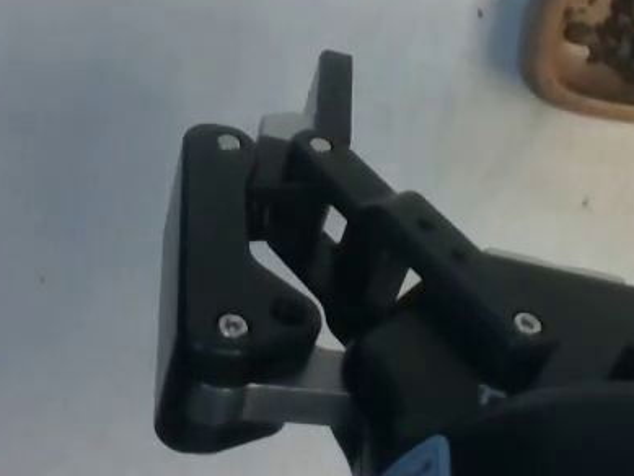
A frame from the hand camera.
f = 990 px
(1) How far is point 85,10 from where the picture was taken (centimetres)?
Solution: approx. 33.8 cm
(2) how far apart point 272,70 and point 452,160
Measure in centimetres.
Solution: approx. 7.3 cm
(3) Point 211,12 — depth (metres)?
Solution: approx. 0.336 m
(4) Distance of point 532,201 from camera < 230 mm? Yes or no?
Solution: no
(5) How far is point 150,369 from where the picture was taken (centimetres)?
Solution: approx. 42.2 cm
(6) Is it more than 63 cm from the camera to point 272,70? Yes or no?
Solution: no
